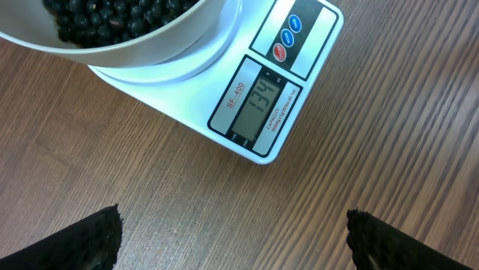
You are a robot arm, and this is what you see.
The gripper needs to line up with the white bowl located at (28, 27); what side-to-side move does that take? Left by 12.9 centimeters.
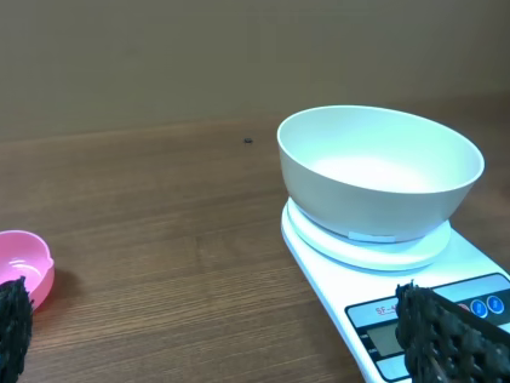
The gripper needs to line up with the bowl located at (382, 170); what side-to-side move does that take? Right by 16.6 centimeters.
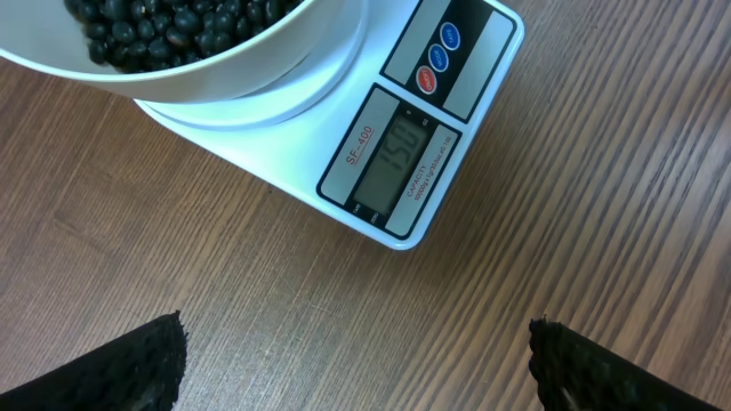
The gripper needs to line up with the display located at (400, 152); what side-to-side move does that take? Right by 1.9 centimeters.
